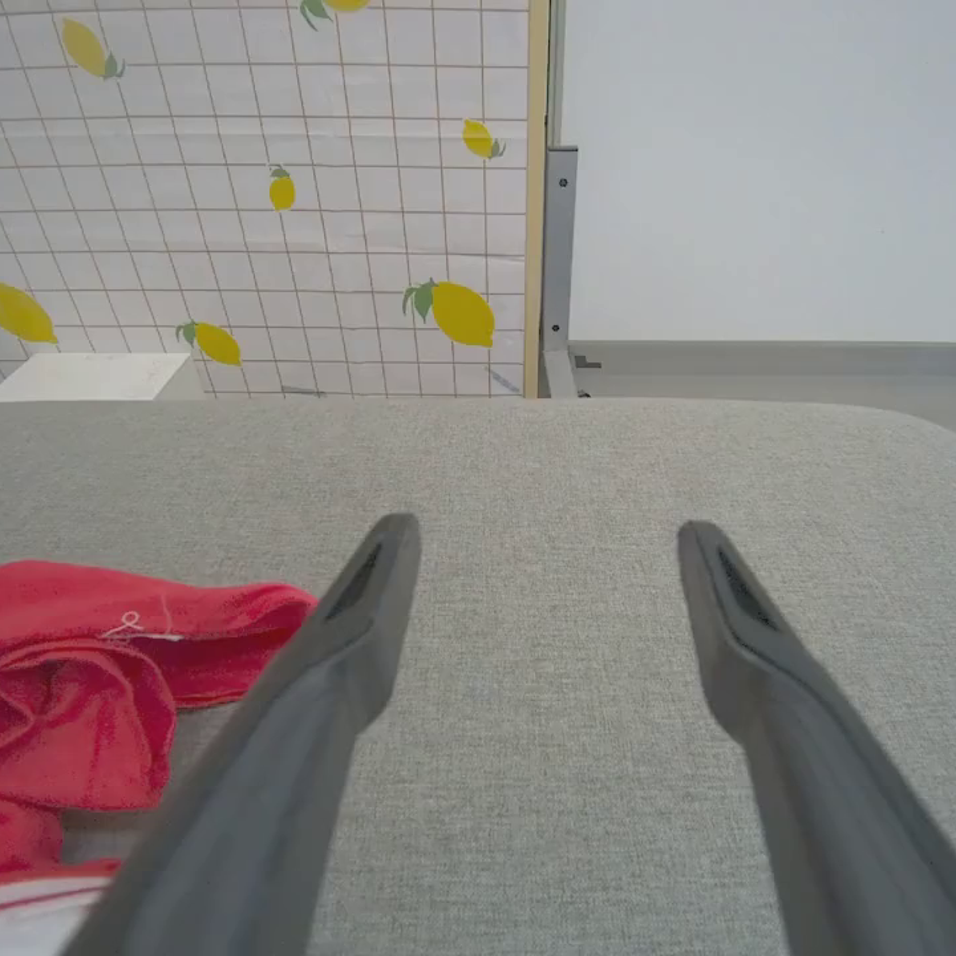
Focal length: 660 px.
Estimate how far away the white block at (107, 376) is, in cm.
84.0
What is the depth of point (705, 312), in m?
1.077
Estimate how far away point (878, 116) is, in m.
0.898
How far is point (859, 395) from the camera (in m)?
1.108
